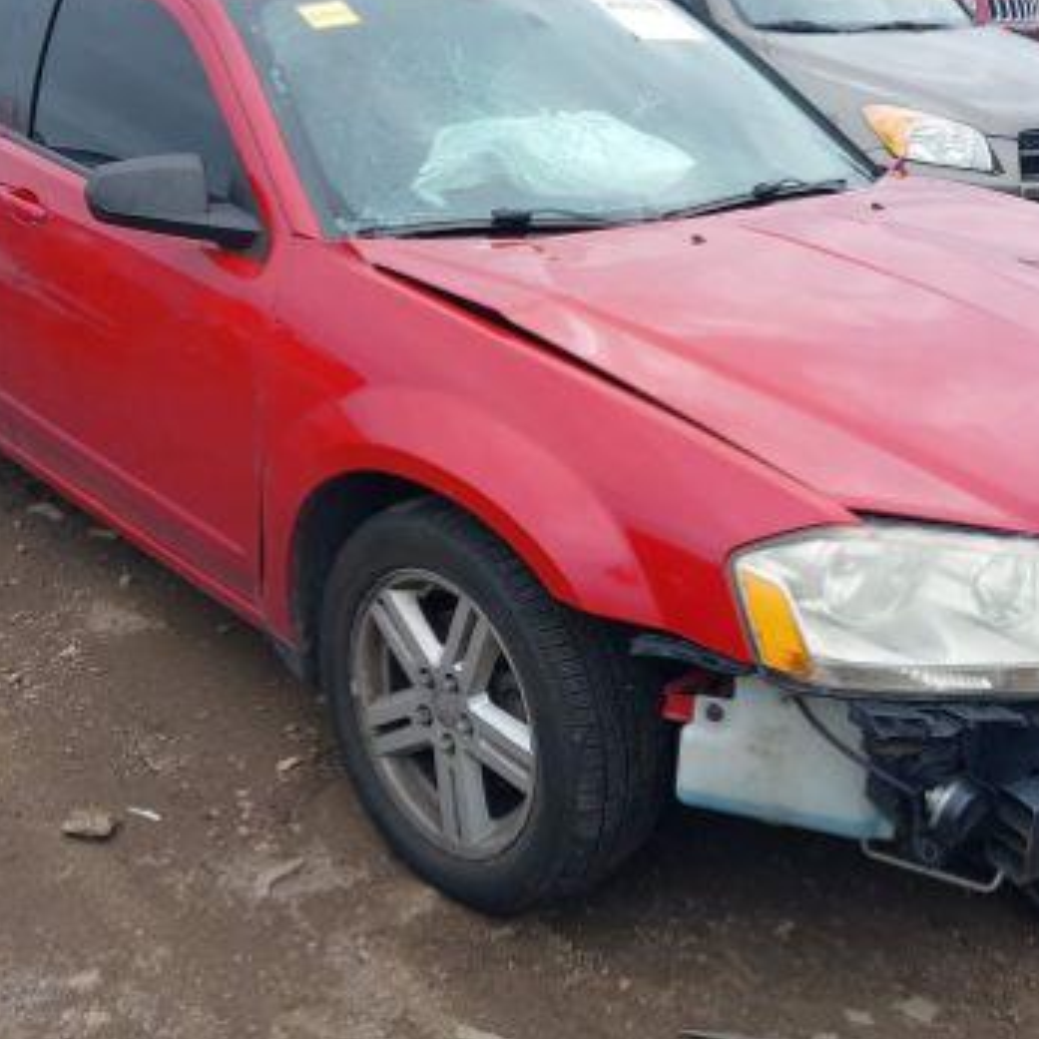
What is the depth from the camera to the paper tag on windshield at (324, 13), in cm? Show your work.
Opposite edges: (300, 18), (355, 11)
Real size across the line of sight ≈ 12.2 cm
Size in pixels = √((355 − 300)² + (18 − 11)²) = 55 px
Focal length ≈ 1550 px
Distance = focal length × real size ÷ size in pixels = 1550 × 12.2 ÷ 55 = 343.8 cm
